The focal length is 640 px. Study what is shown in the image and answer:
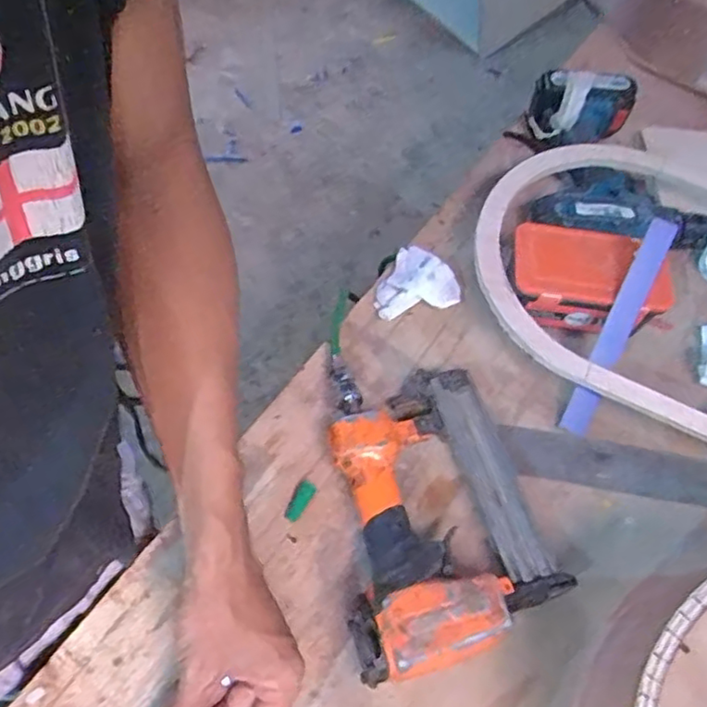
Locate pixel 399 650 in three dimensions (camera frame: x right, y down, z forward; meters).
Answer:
(0.031, 0.197, 0.421)

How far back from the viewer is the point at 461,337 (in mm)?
600

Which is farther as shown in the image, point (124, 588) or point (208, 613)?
point (124, 588)

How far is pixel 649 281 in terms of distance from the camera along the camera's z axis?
0.556 meters

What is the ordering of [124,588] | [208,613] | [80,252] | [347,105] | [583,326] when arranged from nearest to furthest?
[80,252] → [208,613] → [124,588] → [583,326] → [347,105]

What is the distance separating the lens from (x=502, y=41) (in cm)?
172.6

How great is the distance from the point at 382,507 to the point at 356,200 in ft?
4.013

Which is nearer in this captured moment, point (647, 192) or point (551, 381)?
point (551, 381)

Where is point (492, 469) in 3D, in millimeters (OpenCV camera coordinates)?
(115, 96, 522)

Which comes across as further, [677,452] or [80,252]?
[677,452]

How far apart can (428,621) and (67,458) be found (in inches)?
9.94

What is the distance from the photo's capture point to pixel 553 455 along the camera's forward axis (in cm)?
53.7

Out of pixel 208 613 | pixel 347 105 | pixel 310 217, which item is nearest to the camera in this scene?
pixel 208 613

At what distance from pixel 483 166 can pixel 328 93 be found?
4.136 ft

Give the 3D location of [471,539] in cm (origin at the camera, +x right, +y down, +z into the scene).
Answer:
(9.6, 15.0, 51.1)

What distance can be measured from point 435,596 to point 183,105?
350 millimetres

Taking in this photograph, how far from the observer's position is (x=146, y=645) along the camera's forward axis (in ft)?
1.534

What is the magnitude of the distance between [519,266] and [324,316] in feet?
2.902

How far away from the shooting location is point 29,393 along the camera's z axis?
31.0 centimetres

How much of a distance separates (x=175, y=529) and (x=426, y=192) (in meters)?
1.257

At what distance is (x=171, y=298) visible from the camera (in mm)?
399

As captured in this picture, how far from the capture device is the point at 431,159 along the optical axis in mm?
1647

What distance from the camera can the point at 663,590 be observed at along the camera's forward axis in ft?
1.563
